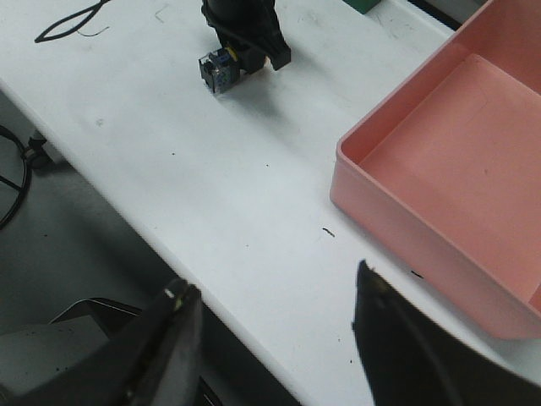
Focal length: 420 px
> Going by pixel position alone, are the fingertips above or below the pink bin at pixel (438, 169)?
below
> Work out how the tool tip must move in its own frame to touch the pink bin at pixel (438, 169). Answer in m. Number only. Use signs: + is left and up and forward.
[-0.186, -0.070, 0.355]
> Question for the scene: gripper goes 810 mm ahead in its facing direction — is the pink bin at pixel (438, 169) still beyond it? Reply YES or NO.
NO
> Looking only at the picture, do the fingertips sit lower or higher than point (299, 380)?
higher
